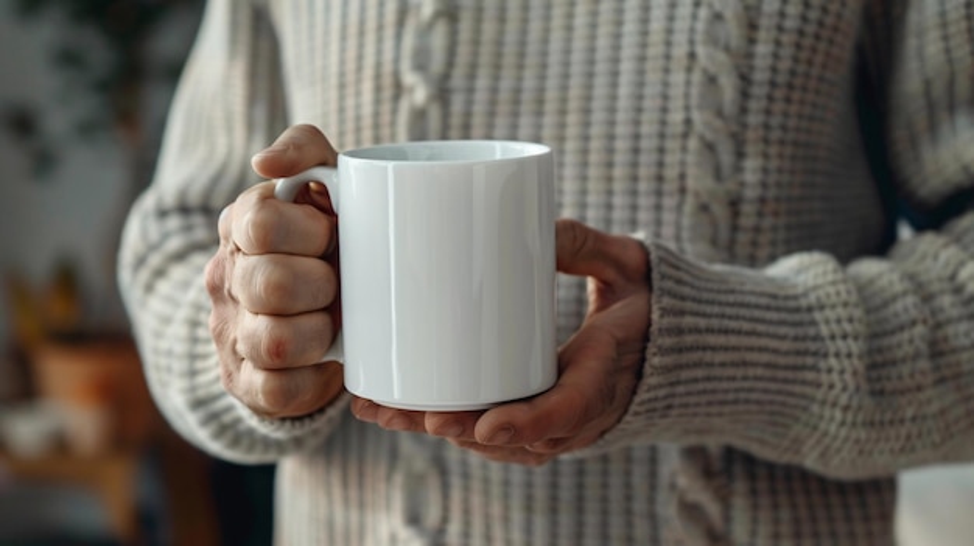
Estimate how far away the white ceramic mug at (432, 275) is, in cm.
48.5
